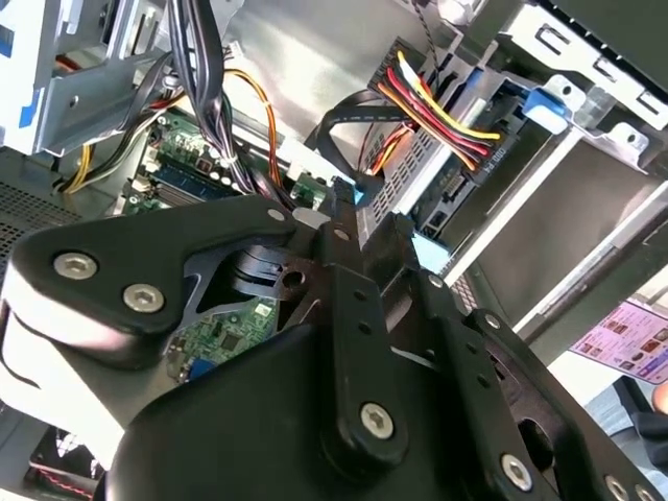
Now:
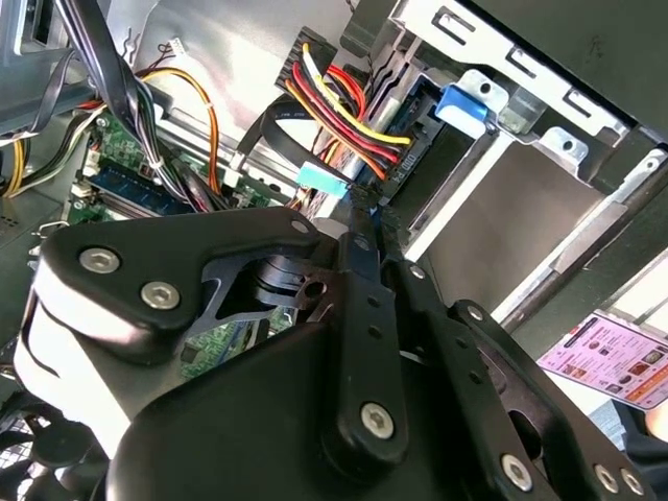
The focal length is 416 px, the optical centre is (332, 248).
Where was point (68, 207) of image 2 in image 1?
[122, 202]
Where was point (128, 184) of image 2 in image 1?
[187, 178]
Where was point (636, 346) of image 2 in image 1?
[648, 324]
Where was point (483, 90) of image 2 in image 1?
[565, 92]
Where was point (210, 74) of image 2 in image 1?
[264, 74]
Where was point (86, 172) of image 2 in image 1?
[148, 168]
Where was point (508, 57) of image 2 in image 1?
[595, 65]
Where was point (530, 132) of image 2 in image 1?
[597, 127]
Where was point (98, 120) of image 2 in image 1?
[159, 119]
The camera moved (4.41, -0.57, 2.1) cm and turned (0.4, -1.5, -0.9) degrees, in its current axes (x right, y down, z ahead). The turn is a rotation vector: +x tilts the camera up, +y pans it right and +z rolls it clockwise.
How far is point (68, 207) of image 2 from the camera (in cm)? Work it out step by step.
Match in image 1: (122, 202)
Lens distortion: small
Corrected for the turn = (122, 202) rotated by (-0.4, 1.5, 0.9) degrees = (136, 202)
Parallax in x = 136 − 68 = 68 px
Pixels from centre = 136 − 332 = -196 px
Depth = (focal length × move right − pixels from centre × move ahead) ÷ parallax = (416 × 4.41 − (-196) × 2.1) ÷ 68 = (1834.56 − (-411.6)) ÷ 68 = 2246.16 ÷ 68 = 33.0 cm
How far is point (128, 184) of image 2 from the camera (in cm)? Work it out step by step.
Match in image 1: (187, 178)
Lens distortion: small
Corrected for the turn = (187, 178) rotated by (-0.4, 1.5, 0.9) degrees = (200, 179)
Parallax in x = 200 − 128 = 72 px
Pixels from centre = 200 − 332 = -132 px
Depth = (focal length × move right − pixels from centre × move ahead) ÷ parallax = (416 × 4.41 − (-132) × 2.1) ÷ 72 = (1834.56 − (-277.2)) ÷ 72 = 2111.76 ÷ 72 = 29.3 cm
